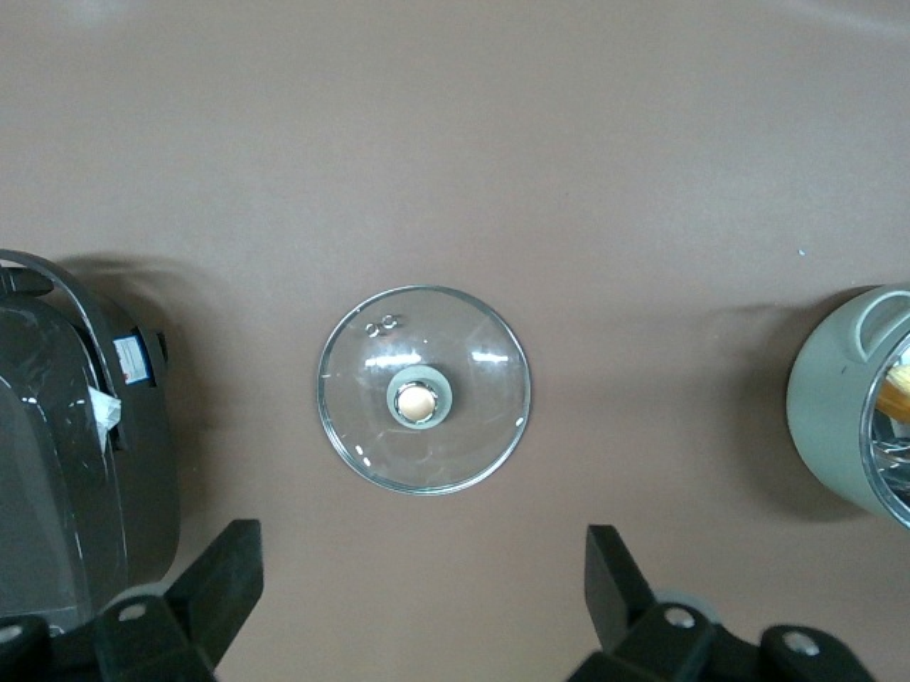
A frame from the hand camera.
> In the left-right direction, how far is the lid near column 424, row 377 from the fingers?
Left by 2.8 cm
> How far in the gripper's pointing direction does the lid near column 424, row 377 lie beyond the fingertips?
42.6 cm
